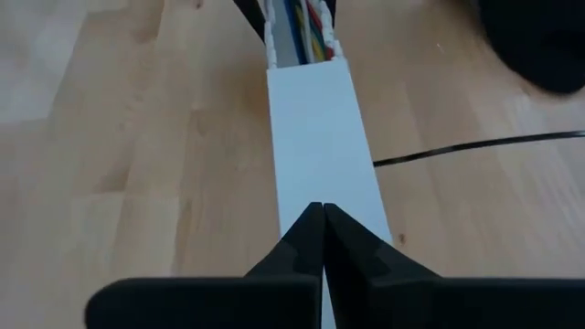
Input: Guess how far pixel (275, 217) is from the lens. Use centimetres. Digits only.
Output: 20.1
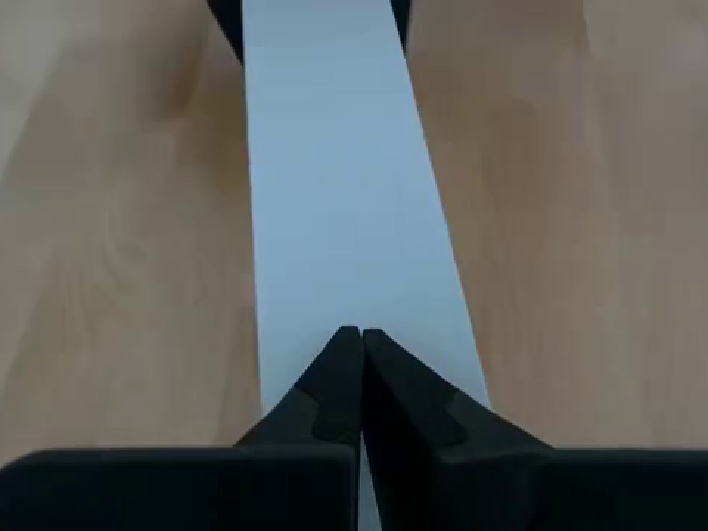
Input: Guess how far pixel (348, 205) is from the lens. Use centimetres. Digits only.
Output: 12.0
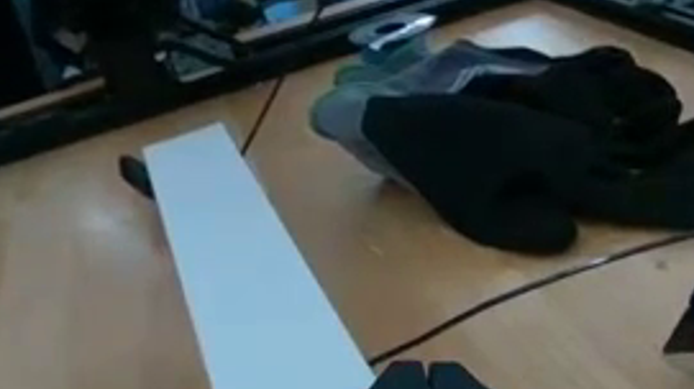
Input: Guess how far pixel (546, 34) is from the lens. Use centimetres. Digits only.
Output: 67.7
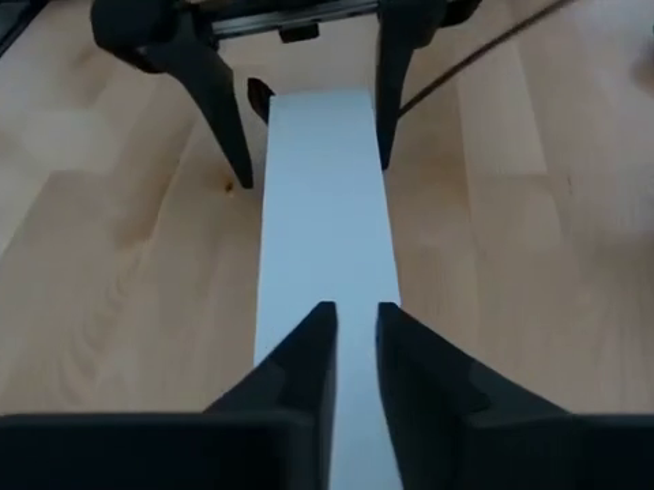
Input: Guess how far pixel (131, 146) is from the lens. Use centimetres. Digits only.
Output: 29.8
